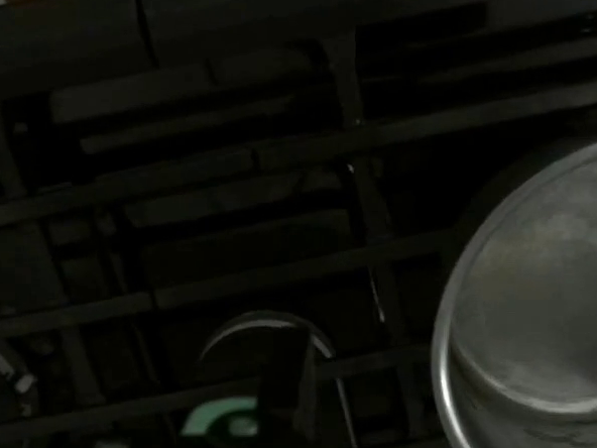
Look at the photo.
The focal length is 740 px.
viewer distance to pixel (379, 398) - 355 mm
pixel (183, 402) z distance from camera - 350 mm
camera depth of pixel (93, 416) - 354 mm
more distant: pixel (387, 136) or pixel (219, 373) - Pixel (219, 373)
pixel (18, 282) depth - 398 mm
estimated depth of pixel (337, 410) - 359 mm
